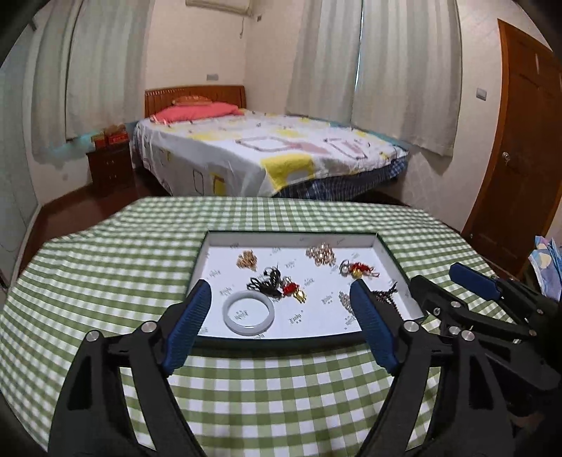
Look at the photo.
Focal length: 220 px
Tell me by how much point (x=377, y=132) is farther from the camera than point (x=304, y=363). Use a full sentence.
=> Measured from the camera, point (x=377, y=132) sits behind point (x=304, y=363) by 4.4ft.
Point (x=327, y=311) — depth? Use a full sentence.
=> From where the picture was taken, point (x=327, y=311) is about 0.9ft away.
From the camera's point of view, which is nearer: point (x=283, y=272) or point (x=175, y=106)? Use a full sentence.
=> Of point (x=283, y=272) and point (x=175, y=106), the camera is closer to point (x=283, y=272).
